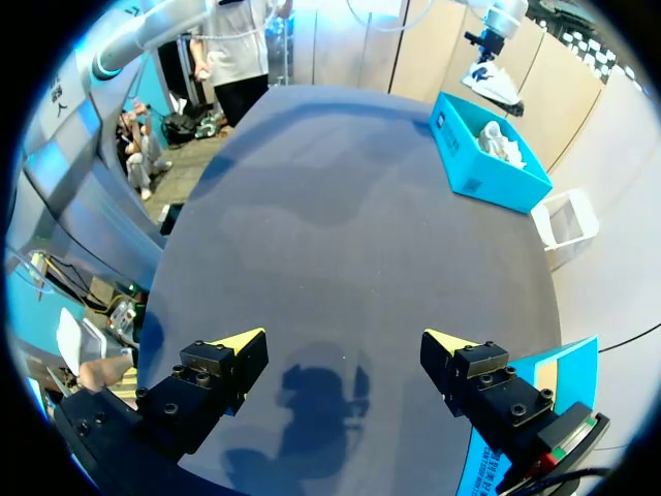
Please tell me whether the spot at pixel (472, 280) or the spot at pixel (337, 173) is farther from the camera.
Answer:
the spot at pixel (337, 173)
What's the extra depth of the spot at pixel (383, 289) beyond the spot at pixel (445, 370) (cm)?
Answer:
approx. 27.7 cm
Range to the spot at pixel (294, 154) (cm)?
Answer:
approx. 49.4 cm
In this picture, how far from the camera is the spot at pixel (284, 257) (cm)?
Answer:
approx. 36.9 cm
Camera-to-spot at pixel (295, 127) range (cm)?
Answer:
approx. 55.5 cm
